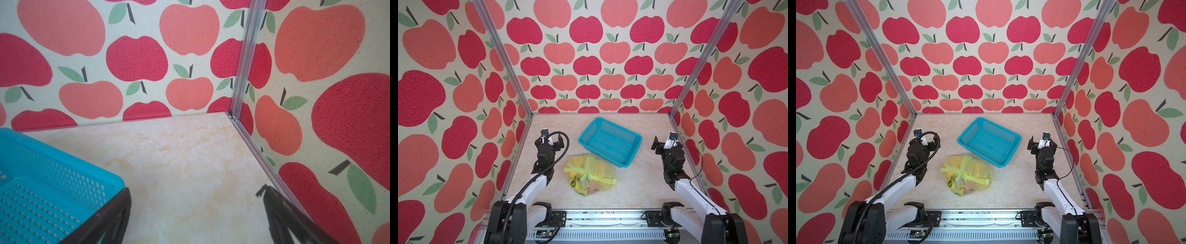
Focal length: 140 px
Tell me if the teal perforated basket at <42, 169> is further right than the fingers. No
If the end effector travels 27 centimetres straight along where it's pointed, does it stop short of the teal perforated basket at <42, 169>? No
